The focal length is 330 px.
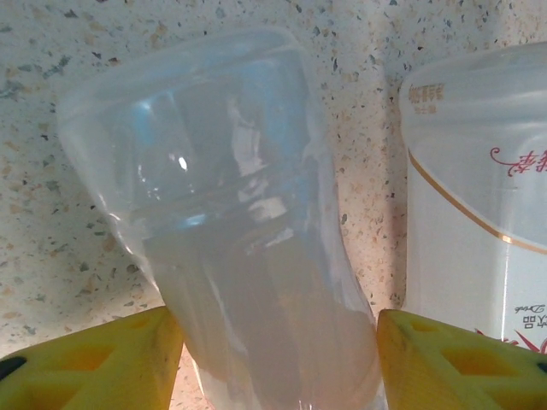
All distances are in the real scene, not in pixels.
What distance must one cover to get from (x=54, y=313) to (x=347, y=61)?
130mm

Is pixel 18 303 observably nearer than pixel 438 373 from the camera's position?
No

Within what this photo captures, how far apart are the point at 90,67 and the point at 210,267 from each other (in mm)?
63

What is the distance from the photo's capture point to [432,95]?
11.7cm

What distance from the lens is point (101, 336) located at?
2.87 inches

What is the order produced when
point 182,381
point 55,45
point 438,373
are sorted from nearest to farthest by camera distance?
point 438,373 → point 55,45 → point 182,381

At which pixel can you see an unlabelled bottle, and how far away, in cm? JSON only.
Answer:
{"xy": [240, 240], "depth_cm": 9.6}

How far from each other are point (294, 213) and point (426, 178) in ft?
0.18

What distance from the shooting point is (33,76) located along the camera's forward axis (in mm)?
83

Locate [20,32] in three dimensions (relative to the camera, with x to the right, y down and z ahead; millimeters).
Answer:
(-62, -42, 80)

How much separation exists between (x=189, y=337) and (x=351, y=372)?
0.05m

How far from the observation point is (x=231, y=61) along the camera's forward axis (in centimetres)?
9.8

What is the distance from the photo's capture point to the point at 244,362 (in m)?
0.10

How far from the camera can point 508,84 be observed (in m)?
0.10

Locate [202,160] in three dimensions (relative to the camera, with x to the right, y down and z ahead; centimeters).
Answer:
(-2.0, -1.2, 9.3)

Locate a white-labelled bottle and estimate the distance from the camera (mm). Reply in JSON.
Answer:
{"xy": [479, 214], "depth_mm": 111}

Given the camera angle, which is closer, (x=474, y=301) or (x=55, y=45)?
(x=55, y=45)

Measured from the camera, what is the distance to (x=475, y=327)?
11.9 centimetres

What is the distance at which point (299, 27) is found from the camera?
11.7 cm
